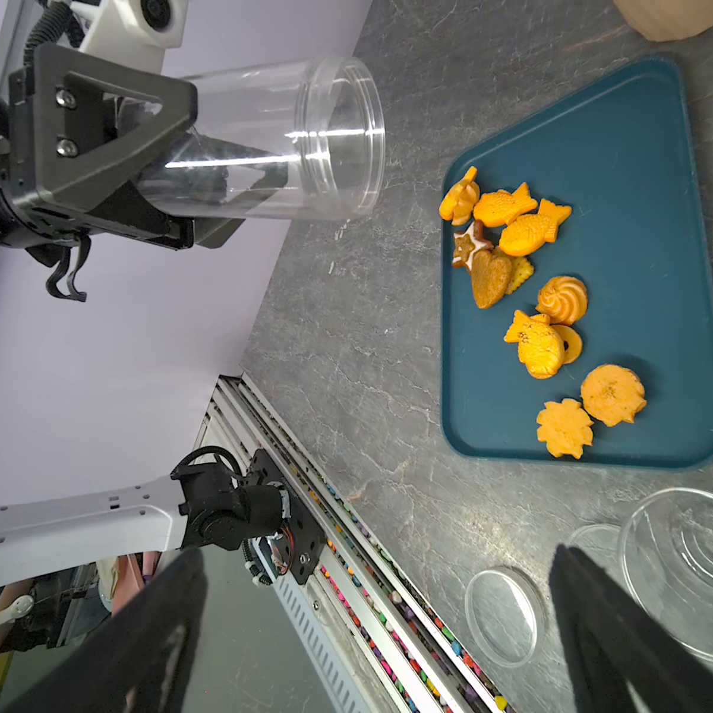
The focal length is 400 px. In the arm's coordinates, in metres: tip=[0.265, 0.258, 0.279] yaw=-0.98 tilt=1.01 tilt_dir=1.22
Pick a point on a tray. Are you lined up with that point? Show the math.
Tray: pixel (602, 154)
Going straight down, the gripper lands at: (638, 511)
Error right in the picture ≈ 0.016 m, after correcting for the viewing angle (in raw pixels, the point is left of the landing spot)
Error up in the picture ≈ 0.272 m
Picture right, in the arm's axes = (cos(yaw), sin(yaw)) = (cos(-0.98), sin(-0.98)) = (0.557, -0.830)
Picture up, in the arm's axes = (-sin(yaw), cos(yaw)) = (0.830, 0.557)
Move = error right × picture right + error up × picture up = 0.016 × (0.557, -0.830) + 0.272 × (0.830, 0.557) = (0.235, 0.138) m
Target = tip + move = (0.265, 0.258) + (0.235, 0.138) = (0.500, 0.396) m
Length of the move = √(0.235² + 0.138²) = 0.273 m
Lined up (within 0.02 m)? 0.273 ≥ 0.02, so no
